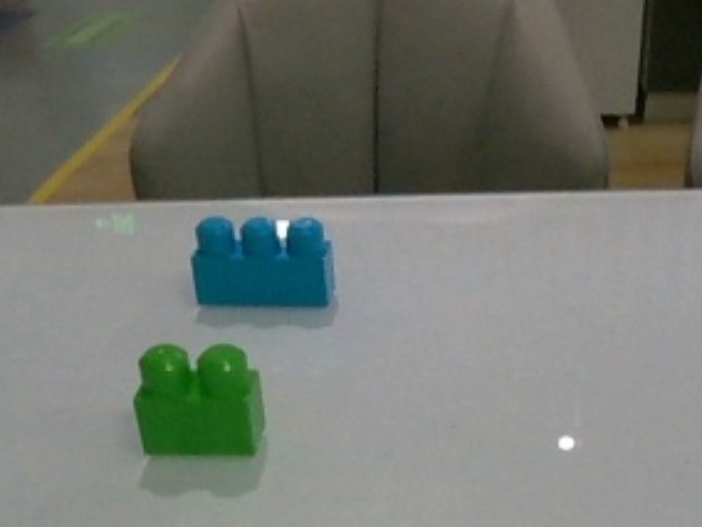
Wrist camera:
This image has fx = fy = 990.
The distance between the lens and the spot at (x=297, y=38) is 105 cm.
The estimated depth of the spot at (x=253, y=117) from the camera is 106 cm.
Measured from the camera, the farther of the spot at (x=530, y=60) and the spot at (x=90, y=347) is the spot at (x=530, y=60).
The distance between the lens and the spot at (x=621, y=317) is 67 cm.
The spot at (x=184, y=142) is at a depth of 101 cm.
The spot at (x=300, y=80) appears at a camera distance of 105 cm.
